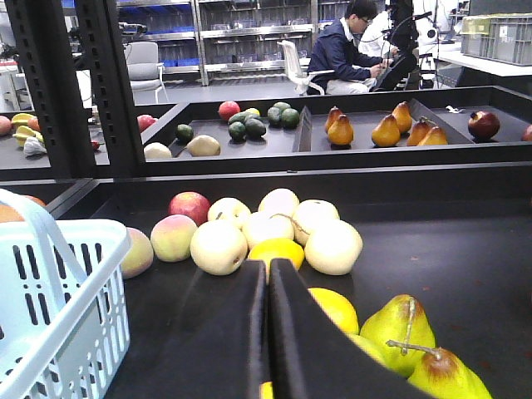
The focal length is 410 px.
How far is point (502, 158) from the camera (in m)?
0.889
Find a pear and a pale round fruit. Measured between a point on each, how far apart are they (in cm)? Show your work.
Pear: at (385, 135), depth: about 112.9 cm
Pale round fruit: at (333, 247), depth: about 57.5 cm
Gap in the image plane: about 32.6 cm
Depth gap = 112.9 - 57.5 = 55.4 cm
Distance = sqrt(gap in the image plane^2 + depth gap^2) = sqrt(32.6^2 + 55.4^2) = 64.3 cm
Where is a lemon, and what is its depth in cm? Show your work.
Location: (337, 307)
Edges: (321, 287), (357, 332)
Span in the image = sqrt((357 - 321)^2 + (332 - 287)^2) = 58 px
Physical span: about 6.2 cm
Depth = focal length * physical span / span in the image = 410 * 6.2 / 58 = 43.8 cm
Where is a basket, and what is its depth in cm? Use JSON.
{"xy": [65, 330], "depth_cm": 31.9}
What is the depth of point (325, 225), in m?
0.603
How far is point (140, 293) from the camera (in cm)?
59.8
